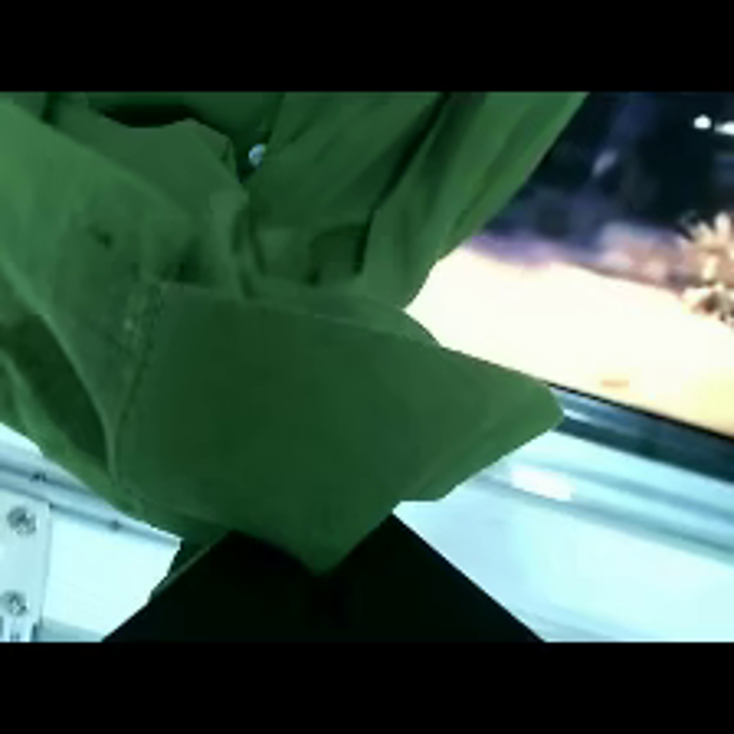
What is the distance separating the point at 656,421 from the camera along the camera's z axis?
403 millimetres

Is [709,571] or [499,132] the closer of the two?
[499,132]

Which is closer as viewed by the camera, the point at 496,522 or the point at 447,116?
the point at 447,116

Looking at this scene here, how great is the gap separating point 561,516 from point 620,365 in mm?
95

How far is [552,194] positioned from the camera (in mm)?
367

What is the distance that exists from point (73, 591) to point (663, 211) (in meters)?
0.417

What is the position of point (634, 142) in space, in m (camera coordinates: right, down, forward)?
(0.147, -0.124, 0.353)

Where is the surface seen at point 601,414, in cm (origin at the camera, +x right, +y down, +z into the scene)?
(15.3, 0.4, 40.6)

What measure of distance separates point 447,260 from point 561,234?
57 mm

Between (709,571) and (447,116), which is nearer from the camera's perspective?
(447,116)

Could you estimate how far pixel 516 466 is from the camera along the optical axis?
42.6cm

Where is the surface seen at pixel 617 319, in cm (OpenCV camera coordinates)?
(15.3, -4.5, 38.6)

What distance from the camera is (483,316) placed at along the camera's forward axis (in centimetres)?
39.5

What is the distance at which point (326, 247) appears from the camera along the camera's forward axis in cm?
35.2

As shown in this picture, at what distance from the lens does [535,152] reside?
1.067 feet

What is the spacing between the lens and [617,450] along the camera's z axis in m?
0.413

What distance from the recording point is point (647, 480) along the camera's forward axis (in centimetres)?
41.6

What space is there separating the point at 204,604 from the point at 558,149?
0.297 metres

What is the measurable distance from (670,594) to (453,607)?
349 millimetres

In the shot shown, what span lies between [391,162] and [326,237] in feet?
0.149

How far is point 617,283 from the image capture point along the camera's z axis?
37.9 cm
